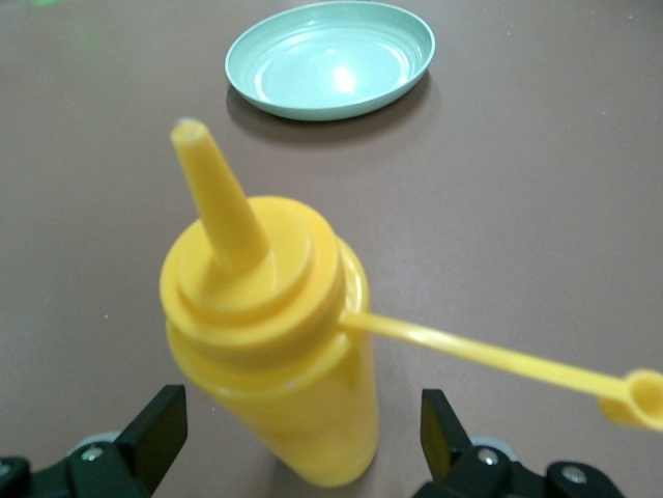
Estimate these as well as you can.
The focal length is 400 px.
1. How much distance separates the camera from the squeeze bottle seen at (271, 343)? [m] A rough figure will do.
From the lens, the squeeze bottle seen at (271, 343) is about 0.07 m away.
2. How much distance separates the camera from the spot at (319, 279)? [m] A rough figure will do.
From the lens, the spot at (319, 279) is about 0.08 m away.
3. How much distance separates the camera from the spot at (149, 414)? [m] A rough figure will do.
From the lens, the spot at (149, 414) is about 0.13 m away.
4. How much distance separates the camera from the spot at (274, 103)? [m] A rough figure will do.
From the lens, the spot at (274, 103) is about 0.33 m away.
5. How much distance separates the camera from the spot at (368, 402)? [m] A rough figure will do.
From the lens, the spot at (368, 402) is about 0.12 m away.
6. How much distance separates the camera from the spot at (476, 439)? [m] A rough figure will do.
From the lens, the spot at (476, 439) is about 0.19 m away.
